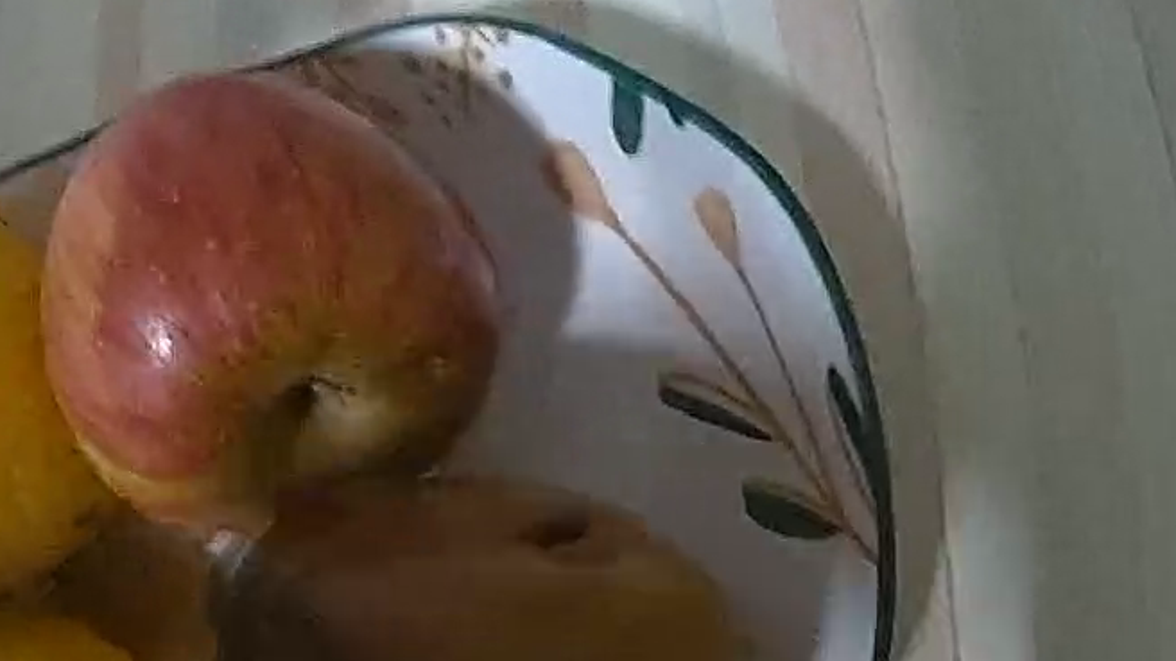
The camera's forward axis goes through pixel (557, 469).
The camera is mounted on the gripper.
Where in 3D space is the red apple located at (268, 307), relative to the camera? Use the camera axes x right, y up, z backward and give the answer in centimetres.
(-3.4, 2.1, -13.0)
